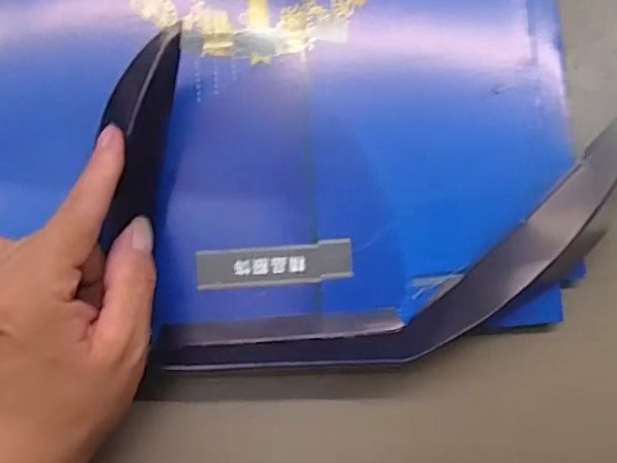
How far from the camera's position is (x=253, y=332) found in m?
0.28

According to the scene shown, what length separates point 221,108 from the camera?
0.30 meters

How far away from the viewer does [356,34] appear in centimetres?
30.3

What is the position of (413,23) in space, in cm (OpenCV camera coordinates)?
(5.5, -10.8, 30.3)

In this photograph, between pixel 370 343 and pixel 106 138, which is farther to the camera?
pixel 370 343

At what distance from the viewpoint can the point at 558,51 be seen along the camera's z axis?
30.1 cm

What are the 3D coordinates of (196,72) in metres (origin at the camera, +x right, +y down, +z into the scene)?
(-0.057, -0.081, 0.302)

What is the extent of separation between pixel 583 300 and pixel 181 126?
22.5 centimetres

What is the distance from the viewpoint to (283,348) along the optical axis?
11.26 inches

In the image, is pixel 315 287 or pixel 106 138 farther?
pixel 315 287

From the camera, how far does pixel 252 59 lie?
303 millimetres

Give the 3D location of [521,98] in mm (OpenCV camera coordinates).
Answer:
(109, -68, 295)

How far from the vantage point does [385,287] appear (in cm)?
28.8

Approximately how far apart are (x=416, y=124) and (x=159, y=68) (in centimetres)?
12.8

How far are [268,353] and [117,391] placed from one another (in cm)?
7.4

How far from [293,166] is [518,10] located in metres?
0.14

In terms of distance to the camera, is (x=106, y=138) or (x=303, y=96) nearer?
(x=106, y=138)

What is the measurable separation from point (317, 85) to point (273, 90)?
0.02m

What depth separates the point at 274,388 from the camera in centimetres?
30.4

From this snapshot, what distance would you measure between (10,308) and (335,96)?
0.18m

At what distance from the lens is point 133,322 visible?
0.25 m
